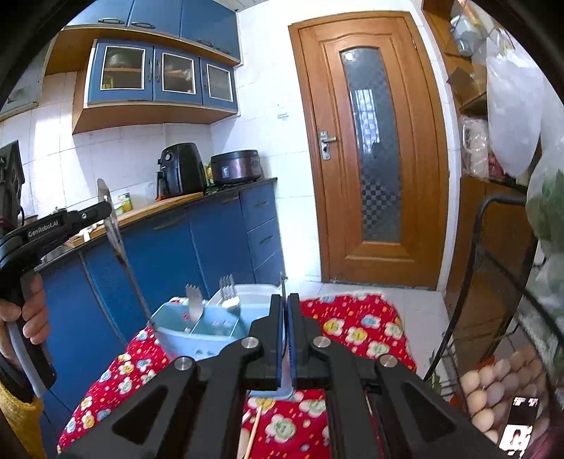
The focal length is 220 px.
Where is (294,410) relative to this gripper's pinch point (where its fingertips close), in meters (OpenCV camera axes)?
(0.015, 0.184, 0.100)

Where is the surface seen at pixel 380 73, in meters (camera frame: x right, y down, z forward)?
(0.584, -1.019, 0.885)

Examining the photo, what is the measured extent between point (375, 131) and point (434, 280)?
1.035 m

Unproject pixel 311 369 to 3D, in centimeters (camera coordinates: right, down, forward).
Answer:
(1.1, 4.6, 7.1)

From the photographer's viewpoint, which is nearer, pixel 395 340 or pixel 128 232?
pixel 395 340

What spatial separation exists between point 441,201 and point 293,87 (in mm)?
1167

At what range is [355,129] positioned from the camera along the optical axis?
110.4 cm

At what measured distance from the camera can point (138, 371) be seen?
0.987 ft

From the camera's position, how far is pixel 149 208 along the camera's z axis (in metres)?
0.660

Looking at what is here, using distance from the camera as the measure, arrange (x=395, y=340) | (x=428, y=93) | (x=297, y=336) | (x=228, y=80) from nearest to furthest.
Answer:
(x=297, y=336)
(x=395, y=340)
(x=428, y=93)
(x=228, y=80)

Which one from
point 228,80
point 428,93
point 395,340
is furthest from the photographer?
point 228,80

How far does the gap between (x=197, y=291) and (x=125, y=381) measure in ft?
0.883

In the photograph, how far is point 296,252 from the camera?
5.258ft

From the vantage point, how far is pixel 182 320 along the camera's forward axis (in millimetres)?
301

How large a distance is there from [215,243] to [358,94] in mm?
1178

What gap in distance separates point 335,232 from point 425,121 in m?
0.939

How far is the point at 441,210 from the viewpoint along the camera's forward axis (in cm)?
103.3

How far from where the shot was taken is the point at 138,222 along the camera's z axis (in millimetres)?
619

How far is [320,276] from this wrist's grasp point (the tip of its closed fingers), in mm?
1492

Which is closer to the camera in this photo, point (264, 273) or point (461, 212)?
point (461, 212)

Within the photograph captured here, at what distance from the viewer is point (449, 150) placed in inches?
34.79

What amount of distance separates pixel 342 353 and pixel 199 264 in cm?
91.7

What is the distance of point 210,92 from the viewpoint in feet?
3.482

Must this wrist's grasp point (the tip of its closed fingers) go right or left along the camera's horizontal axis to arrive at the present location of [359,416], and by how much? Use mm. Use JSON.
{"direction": "right", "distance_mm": 19}

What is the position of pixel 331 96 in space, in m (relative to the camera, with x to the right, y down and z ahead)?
(0.297, -0.910, 1.071)

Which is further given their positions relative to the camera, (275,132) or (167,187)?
(275,132)

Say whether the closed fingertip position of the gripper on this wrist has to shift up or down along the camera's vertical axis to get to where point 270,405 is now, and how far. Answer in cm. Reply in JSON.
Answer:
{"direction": "down", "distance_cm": 18.6}
